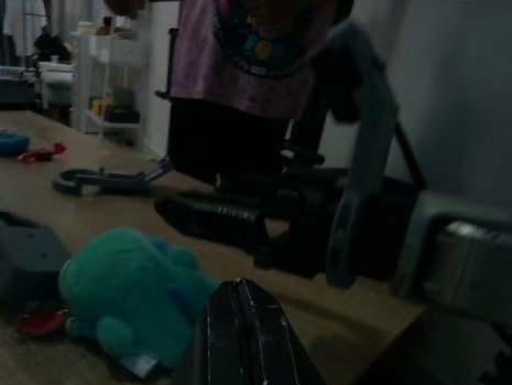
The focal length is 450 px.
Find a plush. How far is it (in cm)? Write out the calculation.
Position in the image: (131, 291)
Endpoints: (103, 349), (158, 238)
Apparent span = √((158 - 103)² + (349 - 238)²) = 124 px
Actual span ≈ 8.4 cm
Distance from the camera = focal length · actual span / apparent span = 450 · 8.4 / 124 = 30.5 cm
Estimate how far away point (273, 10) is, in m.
0.880
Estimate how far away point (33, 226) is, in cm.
36.1
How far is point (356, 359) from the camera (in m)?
0.298
